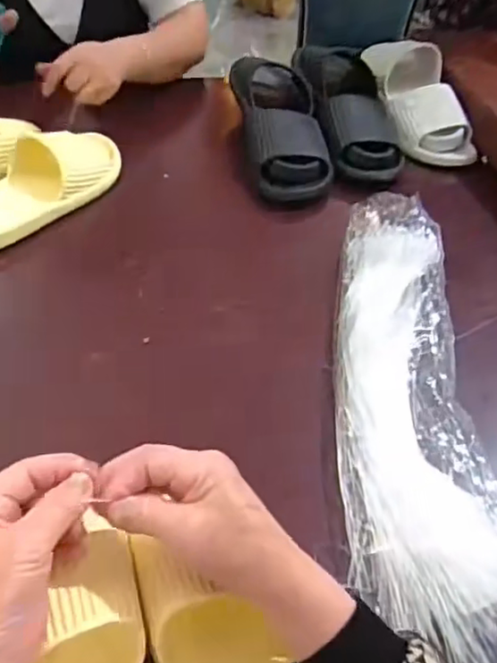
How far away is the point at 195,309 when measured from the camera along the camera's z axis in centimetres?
65.6

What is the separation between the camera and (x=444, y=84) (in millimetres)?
925

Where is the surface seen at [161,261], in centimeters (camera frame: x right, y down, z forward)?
(-10.0, -8.0, 70.4)

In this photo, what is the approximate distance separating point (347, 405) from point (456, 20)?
88.4cm

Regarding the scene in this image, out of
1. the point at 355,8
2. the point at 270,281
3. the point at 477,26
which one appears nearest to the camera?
the point at 270,281

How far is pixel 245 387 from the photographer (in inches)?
23.62

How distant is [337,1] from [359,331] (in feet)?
4.563

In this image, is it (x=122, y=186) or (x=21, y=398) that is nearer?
(x=21, y=398)

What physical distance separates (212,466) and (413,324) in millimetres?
325

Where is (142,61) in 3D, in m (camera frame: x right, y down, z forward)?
(-0.154, -0.392, 0.890)

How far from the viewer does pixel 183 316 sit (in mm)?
651

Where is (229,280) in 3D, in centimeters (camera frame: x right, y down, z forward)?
(-2.1, -5.7, 67.8)

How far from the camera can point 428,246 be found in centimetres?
69.4

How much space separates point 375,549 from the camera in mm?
475

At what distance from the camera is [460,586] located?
452 mm

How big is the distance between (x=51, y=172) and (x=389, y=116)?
19.06 inches

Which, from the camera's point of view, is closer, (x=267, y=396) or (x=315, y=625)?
(x=315, y=625)

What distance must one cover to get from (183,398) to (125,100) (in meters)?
0.572

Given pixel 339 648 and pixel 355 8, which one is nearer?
pixel 339 648

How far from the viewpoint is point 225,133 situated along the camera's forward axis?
958 millimetres

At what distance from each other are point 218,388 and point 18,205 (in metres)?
0.335

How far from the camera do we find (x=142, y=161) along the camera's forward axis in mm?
851

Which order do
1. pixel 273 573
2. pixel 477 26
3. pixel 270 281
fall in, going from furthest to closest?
pixel 477 26 → pixel 270 281 → pixel 273 573
